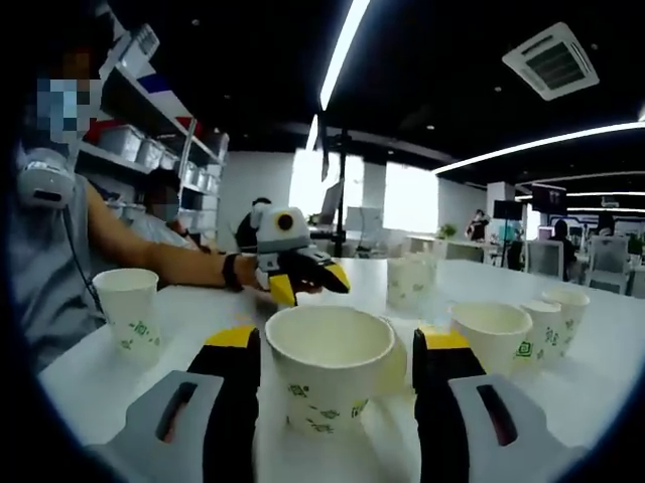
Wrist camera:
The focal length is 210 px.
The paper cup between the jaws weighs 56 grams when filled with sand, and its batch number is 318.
Measure the spot at (360, 145) to the spot at (227, 294), straight line. In cm, please. -> They're about 464 cm apart.
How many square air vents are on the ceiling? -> There is one square air vent.
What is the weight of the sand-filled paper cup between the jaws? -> 56 grams
Work out how far the upright cup at (329, 377) is from the spot at (354, 92). In cm, please. -> approx 337 cm
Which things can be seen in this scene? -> There are paper cups, a white table, grippers with yellow tips, people, shelves with bins, chairs, ceiling lights and an air vent.
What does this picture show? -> A gripper's two yellow-tipped jaws are on either side of a paper cup on a white table, with more cups and a person holding another gripper nearby in an office-like room.
